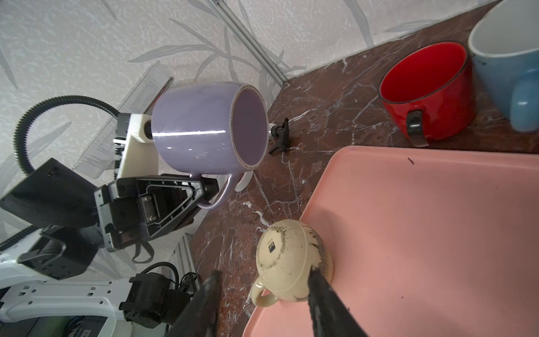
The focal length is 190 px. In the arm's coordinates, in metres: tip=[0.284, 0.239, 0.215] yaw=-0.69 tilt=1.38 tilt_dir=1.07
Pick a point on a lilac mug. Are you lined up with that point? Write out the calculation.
Lilac mug: at (208, 120)
Where the gripper would land if lowered straight down: (401, 336)
Error right in the picture ≈ -0.011 m
Error up in the picture ≈ 0.103 m
Picture right, in the arm's axes = (cos(yaw), sin(yaw)) = (cos(-0.69), sin(-0.69)) = (0.771, -0.637)
Picture up, in the arm's axes = (-sin(yaw), cos(yaw)) = (0.637, 0.771)
Move = error right · picture right + error up · picture up = -0.011 · (0.771, -0.637) + 0.103 · (0.637, 0.771) = (0.057, 0.086) m
New position = tip + move = (0.284, 0.239) + (0.057, 0.086) = (0.341, 0.325) m
Distance to move = √(0.057² + 0.086²) = 0.103 m
Lined up (within 0.02 m)? 0.103 ≥ 0.02, so no
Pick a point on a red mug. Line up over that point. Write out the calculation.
Red mug: at (412, 103)
Where the gripper would land if lowered straight down: (401, 336)
Error right in the picture ≈ 0.132 m
Error up in the picture ≈ 0.174 m
Picture right, in the arm's axes = (cos(yaw), sin(yaw)) = (cos(-0.69), sin(-0.69)) = (0.771, -0.637)
Picture up, in the arm's axes = (-sin(yaw), cos(yaw)) = (0.637, 0.771)
Move = error right · picture right + error up · picture up = 0.132 · (0.771, -0.637) + 0.174 · (0.637, 0.771) = (0.213, 0.050) m
New position = tip + move = (0.284, 0.239) + (0.213, 0.050) = (0.497, 0.289) m
Distance to move = √(0.213² + 0.050²) = 0.219 m
Lined up already (within 0.02 m)? 0.219 ≥ 0.02, so no
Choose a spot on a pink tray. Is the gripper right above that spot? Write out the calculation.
Pink tray: at (427, 229)
Where the gripper would land if lowered straight down: (401, 336)
Error right in the picture ≈ 0.072 m
Error up in the picture ≈ 0.080 m
Picture right, in the arm's axes = (cos(yaw), sin(yaw)) = (cos(-0.69), sin(-0.69)) = (0.771, -0.637)
Picture up, in the arm's axes = (-sin(yaw), cos(yaw)) = (0.637, 0.771)
Move = error right · picture right + error up · picture up = 0.072 · (0.771, -0.637) + 0.080 · (0.637, 0.771) = (0.106, 0.016) m
New position = tip + move = (0.284, 0.239) + (0.106, 0.016) = (0.390, 0.255) m
Distance to move = √(0.106² + 0.016²) = 0.107 m
Lined up (within 0.02 m)? 0.107 ≥ 0.02, so no
